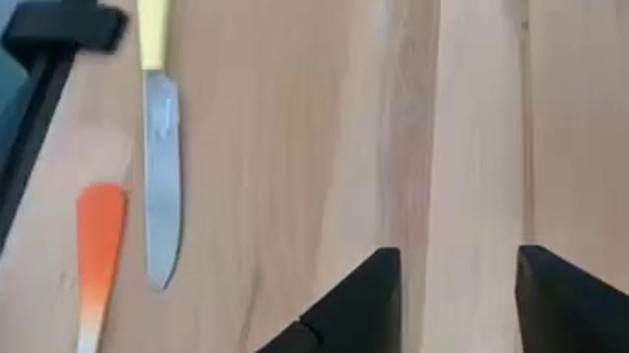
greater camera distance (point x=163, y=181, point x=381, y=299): point x=163, y=181
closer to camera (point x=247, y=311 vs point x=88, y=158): point x=247, y=311
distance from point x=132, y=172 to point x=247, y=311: 9cm
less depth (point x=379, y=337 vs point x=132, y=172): point x=379, y=337
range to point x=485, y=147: 27cm
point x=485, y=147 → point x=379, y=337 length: 21cm
